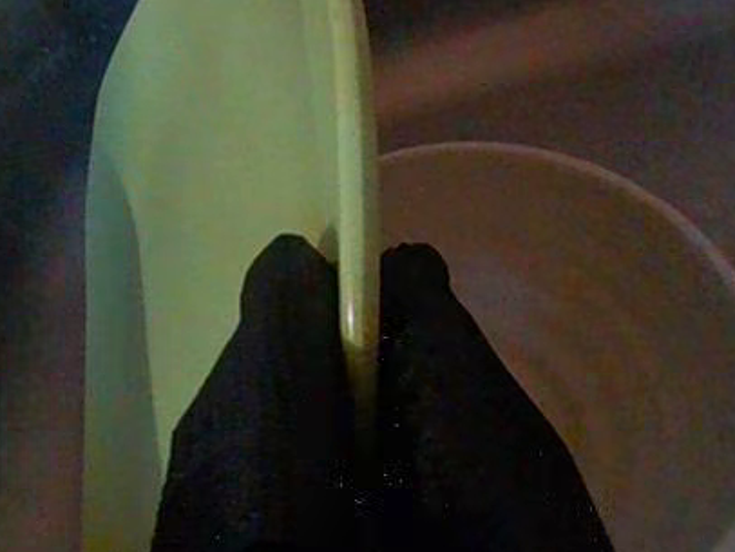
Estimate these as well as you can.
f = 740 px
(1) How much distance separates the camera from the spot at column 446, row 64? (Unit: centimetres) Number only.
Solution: 33.5
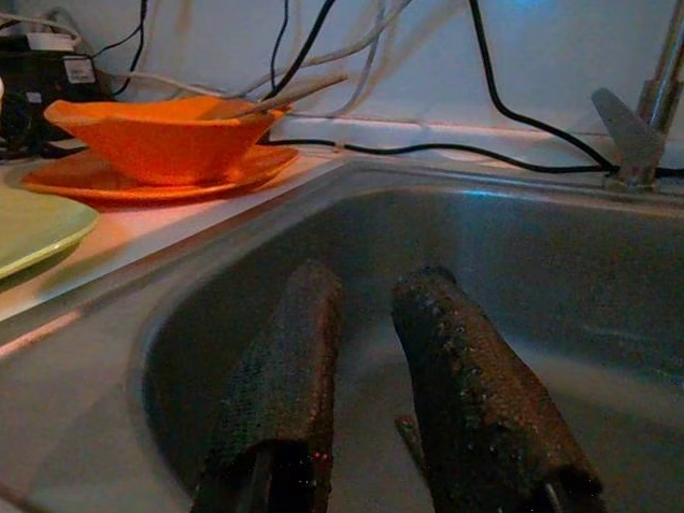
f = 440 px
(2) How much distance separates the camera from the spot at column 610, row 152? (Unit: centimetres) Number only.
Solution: 40.5
